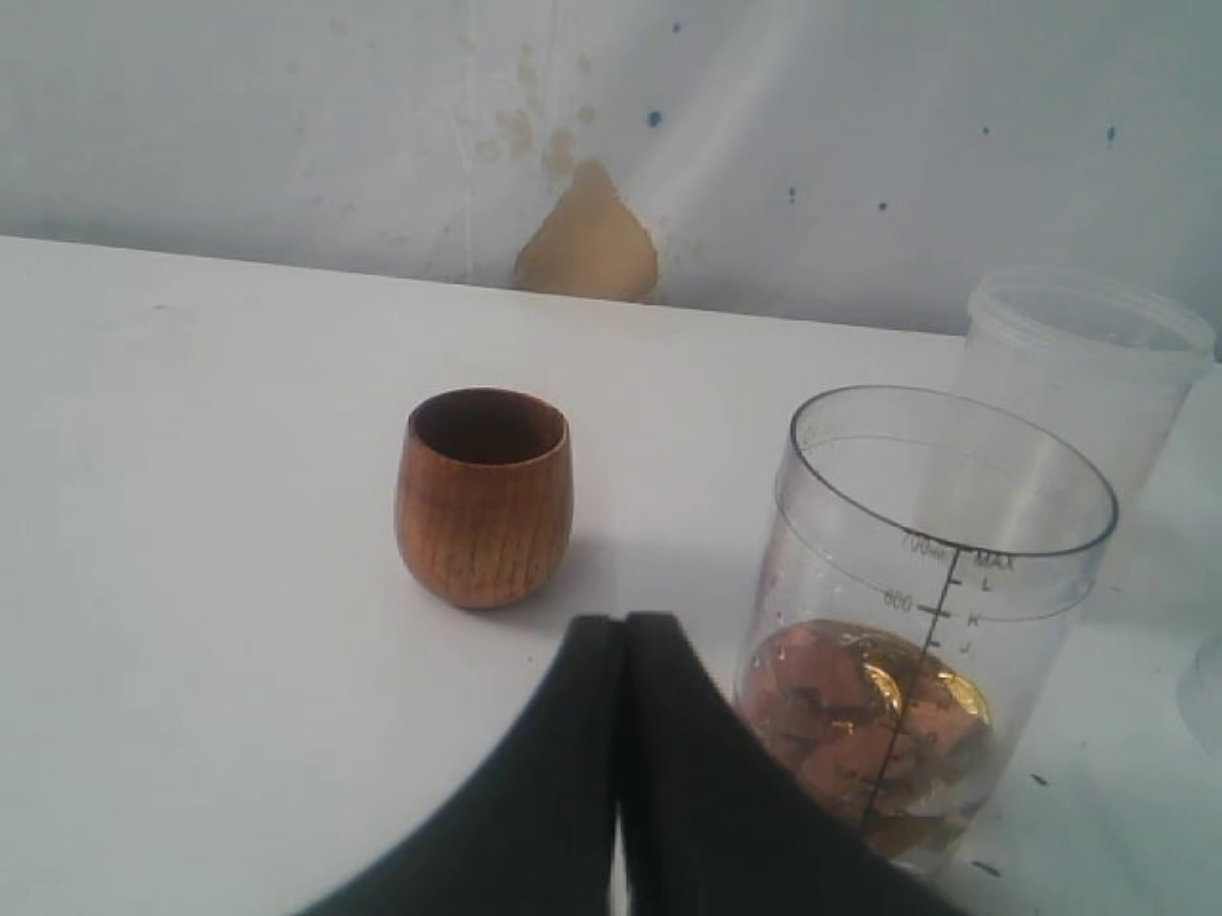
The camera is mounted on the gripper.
**Question:** If you sort the wooden cup at (485, 472) and the measuring cup at (905, 638) by negative x ascending, which is at index 0, the measuring cup at (905, 638) or the wooden cup at (485, 472)?
**Answer:** The measuring cup.

**Question:** To shift the view from the measuring cup at (905, 638) toward the wooden cup at (485, 472), should the camera pan right or left?
**Answer:** Left.

